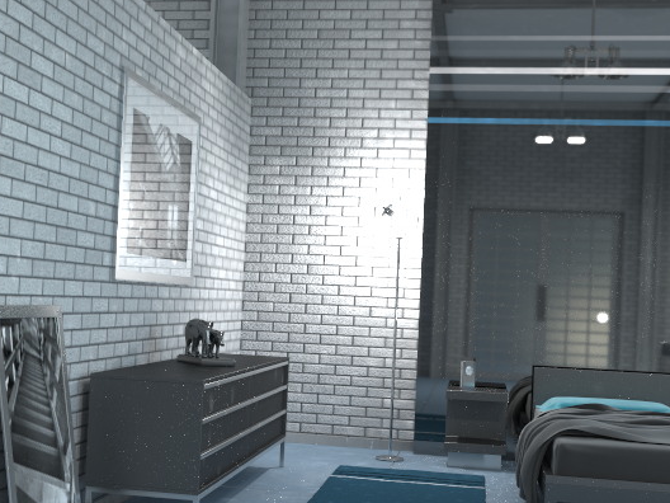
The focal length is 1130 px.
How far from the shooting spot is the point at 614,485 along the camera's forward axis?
5.44m

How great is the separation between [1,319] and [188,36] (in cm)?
480

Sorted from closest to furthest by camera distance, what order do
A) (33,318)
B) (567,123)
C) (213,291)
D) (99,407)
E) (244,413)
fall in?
(33,318) → (99,407) → (244,413) → (213,291) → (567,123)

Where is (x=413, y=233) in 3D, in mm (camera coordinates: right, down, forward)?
(519, -123, 7622)

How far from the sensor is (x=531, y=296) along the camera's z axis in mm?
7865

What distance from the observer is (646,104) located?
7.83m

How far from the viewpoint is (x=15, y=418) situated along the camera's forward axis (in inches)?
158

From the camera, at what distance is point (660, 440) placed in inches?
225

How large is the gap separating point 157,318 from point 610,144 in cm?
352

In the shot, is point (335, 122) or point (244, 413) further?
point (335, 122)

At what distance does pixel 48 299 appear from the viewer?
447cm

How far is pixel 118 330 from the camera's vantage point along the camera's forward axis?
5.39 m

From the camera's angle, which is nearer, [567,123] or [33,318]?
[33,318]

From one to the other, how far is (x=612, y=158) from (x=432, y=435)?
7.42 ft

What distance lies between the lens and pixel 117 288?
5.34 meters

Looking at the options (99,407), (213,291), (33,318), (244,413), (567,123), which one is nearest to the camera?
(33,318)

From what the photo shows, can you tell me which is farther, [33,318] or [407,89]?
[407,89]

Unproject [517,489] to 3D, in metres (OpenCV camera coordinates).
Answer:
(1.05, 1.39, 6.63)

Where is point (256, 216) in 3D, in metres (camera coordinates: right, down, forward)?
(-0.58, -0.26, 8.28)

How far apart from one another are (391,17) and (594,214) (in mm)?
2017

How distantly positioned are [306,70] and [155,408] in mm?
4062

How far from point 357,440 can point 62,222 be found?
4.01m

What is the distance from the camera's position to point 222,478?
5231 mm
